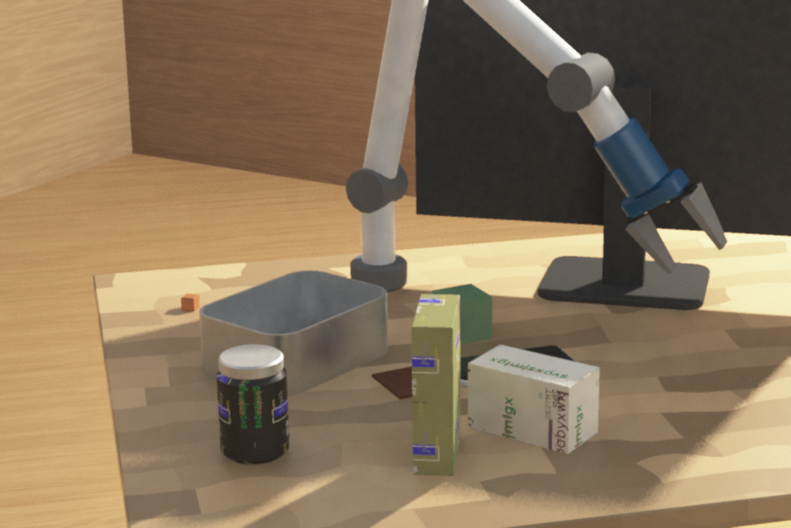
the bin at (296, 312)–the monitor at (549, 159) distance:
0.4 meters
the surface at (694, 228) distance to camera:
2.2 meters
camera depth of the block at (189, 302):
2.2 meters
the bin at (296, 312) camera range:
2.1 meters
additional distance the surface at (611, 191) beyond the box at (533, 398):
0.4 meters
